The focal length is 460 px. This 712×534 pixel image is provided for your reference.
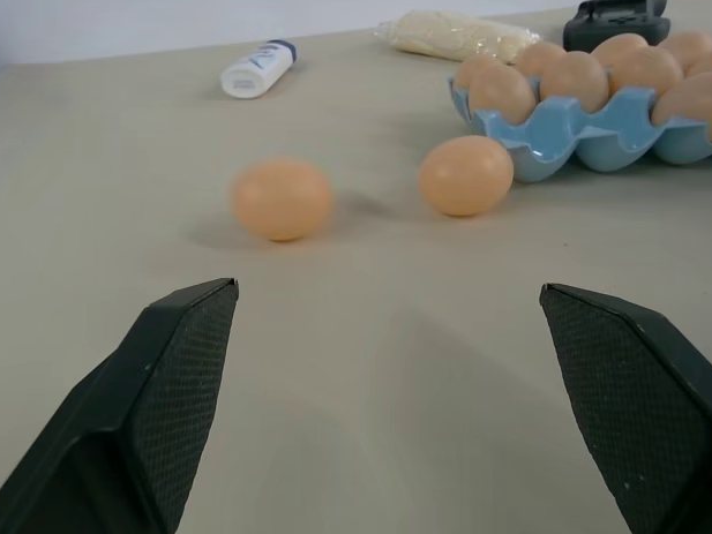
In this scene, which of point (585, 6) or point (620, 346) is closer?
point (620, 346)

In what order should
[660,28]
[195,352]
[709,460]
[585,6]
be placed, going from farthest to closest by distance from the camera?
[585,6]
[660,28]
[195,352]
[709,460]

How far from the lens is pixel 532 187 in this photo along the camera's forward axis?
253mm

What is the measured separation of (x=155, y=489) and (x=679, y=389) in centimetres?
7.3

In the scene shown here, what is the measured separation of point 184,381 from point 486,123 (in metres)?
0.24

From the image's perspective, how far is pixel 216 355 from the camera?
89 millimetres

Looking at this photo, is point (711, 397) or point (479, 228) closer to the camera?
point (711, 397)

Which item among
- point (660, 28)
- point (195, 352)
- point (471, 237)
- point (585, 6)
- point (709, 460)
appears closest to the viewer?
point (709, 460)

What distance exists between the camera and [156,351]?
6.5cm

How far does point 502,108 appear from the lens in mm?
270

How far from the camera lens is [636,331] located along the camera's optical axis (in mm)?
70

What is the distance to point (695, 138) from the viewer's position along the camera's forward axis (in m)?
0.24

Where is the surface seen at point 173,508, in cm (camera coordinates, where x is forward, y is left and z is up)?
(6.8, 2.8, -3.7)

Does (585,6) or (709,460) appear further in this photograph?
(585,6)

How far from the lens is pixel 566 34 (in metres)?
0.48

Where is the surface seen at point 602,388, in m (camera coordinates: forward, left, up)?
(0.078, -0.043, -0.021)

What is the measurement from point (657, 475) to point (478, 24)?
0.54m

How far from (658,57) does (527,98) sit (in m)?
0.09

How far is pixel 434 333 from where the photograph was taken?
6.49 inches

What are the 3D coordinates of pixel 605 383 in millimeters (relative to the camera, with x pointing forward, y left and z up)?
(77, -43, -20)

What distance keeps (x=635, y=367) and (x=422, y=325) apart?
0.10 m

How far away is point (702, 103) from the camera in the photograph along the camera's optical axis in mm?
242

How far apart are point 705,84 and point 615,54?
0.249 ft
